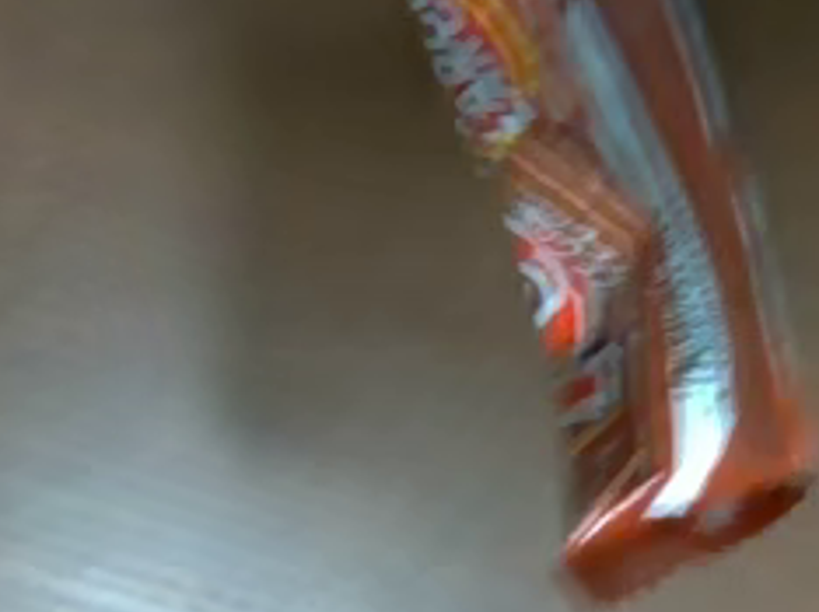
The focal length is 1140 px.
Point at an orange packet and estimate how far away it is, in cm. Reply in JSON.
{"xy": [593, 162], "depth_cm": 17.9}
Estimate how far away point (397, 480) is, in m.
0.20
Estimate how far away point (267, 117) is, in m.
0.20
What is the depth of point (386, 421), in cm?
20.1
